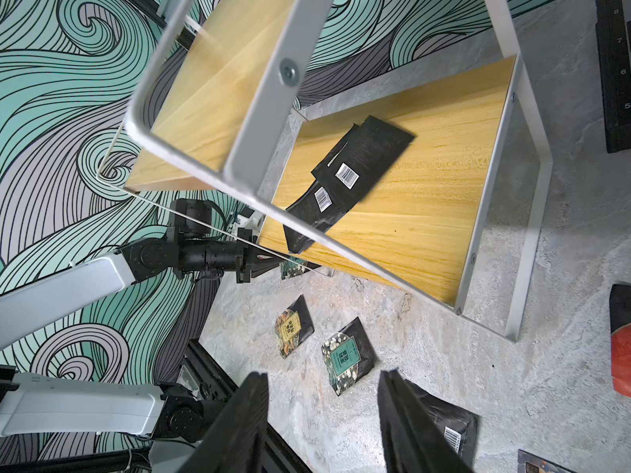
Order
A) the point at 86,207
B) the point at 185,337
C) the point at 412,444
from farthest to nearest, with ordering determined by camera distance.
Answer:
the point at 185,337
the point at 86,207
the point at 412,444

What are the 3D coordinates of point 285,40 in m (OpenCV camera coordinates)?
(-0.009, -0.056, 0.080)

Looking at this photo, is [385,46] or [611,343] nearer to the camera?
[611,343]

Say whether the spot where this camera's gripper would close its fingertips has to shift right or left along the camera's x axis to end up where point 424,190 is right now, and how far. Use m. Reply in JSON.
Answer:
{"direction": "right", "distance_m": 0.091}

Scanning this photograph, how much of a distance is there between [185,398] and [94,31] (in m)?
0.77

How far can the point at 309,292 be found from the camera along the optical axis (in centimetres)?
50.4

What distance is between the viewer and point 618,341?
0.23 metres

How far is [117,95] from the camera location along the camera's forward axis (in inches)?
25.48

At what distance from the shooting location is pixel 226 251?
0.51 meters

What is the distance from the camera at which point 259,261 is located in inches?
21.14

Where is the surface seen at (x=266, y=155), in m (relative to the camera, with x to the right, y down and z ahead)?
(-0.015, -0.023, 0.081)

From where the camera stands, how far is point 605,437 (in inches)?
8.58

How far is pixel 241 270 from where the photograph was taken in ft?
1.73

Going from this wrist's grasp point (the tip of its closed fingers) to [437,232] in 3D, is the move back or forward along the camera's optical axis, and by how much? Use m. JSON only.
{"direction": "forward", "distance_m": 0.107}

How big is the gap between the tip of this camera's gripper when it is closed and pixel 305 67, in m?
0.10

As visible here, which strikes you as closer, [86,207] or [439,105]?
[439,105]

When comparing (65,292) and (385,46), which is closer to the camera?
(65,292)

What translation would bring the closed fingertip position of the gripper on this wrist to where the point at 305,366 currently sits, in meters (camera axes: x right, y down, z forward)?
(-0.019, 0.156, 0.357)

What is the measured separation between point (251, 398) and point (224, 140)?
0.08 meters

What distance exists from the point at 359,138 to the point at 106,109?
673 mm

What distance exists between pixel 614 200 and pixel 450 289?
0.23 meters

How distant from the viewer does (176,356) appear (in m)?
0.76

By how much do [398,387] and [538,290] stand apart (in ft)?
0.93

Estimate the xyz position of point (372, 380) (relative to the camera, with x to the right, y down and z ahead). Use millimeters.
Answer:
(78, 185, 366)

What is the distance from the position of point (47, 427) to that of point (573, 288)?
65.1 centimetres

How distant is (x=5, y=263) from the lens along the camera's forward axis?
539 mm

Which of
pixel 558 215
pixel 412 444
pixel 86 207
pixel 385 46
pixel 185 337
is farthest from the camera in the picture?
pixel 185 337
